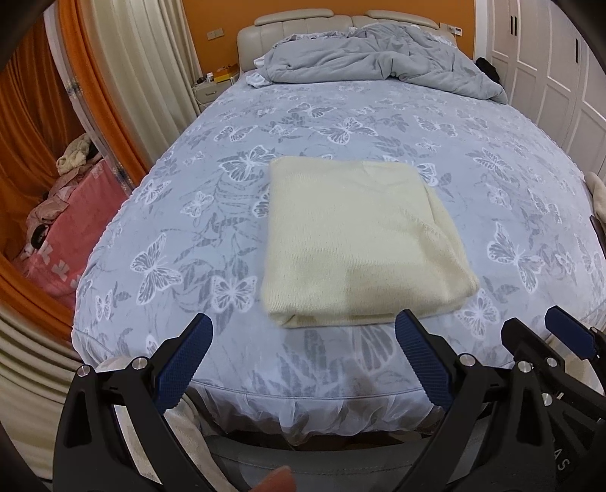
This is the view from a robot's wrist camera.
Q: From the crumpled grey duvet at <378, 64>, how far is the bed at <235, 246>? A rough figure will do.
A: 116 centimeters
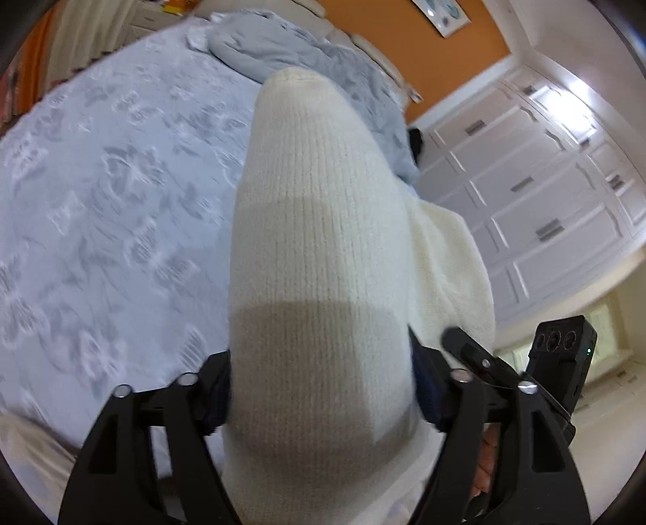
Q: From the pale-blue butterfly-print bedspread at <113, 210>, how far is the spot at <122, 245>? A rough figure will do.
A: 7 centimeters
